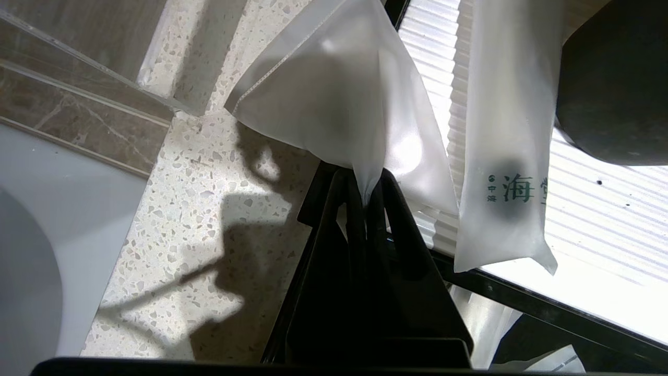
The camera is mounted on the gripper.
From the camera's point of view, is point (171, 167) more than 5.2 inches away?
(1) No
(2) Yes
(2) Yes
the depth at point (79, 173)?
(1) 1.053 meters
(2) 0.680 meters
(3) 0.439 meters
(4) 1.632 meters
(3) 0.439 meters
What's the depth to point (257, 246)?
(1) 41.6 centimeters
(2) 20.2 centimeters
(2) 20.2 centimeters
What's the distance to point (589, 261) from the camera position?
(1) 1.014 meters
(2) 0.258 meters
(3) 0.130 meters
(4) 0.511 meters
(3) 0.130 meters
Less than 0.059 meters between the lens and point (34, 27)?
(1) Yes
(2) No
(2) No
